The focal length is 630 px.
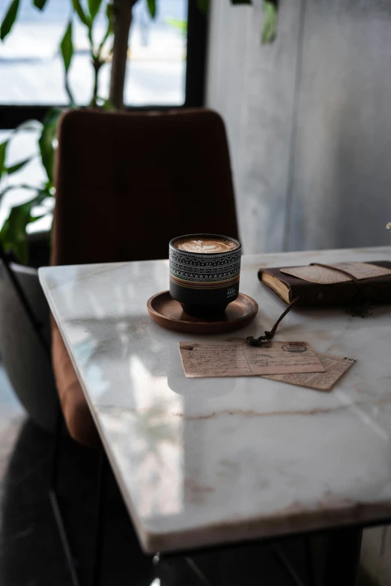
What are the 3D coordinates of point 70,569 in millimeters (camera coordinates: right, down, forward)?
(-278, 613, 1386)

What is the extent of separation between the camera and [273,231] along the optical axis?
207 centimetres

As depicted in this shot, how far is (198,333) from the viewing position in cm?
85

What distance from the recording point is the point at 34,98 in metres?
2.37

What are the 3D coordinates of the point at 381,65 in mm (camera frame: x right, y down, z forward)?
(436, -534, 1466)

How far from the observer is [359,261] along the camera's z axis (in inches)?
46.2

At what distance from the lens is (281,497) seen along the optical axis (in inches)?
20.2

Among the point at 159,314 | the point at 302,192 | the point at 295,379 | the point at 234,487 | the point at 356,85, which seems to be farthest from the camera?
the point at 302,192

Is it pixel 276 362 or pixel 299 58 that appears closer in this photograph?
pixel 276 362

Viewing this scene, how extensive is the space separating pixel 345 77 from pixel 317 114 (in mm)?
167

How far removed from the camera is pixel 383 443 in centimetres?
60

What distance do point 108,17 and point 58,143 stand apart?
661 mm

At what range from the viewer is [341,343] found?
2.72 ft

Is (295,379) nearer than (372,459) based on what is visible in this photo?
No

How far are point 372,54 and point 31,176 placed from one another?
1526mm

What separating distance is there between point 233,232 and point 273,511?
1127mm

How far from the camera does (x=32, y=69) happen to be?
2.34m

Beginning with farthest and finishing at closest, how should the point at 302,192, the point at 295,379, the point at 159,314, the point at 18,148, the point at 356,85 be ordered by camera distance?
the point at 18,148 → the point at 302,192 → the point at 356,85 → the point at 159,314 → the point at 295,379

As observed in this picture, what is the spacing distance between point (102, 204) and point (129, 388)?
2.80 feet

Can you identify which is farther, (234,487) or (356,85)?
(356,85)

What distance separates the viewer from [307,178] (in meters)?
1.85

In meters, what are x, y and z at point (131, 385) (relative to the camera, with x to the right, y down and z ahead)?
(-0.07, 0.10, 0.69)

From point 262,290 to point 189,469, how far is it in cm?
52
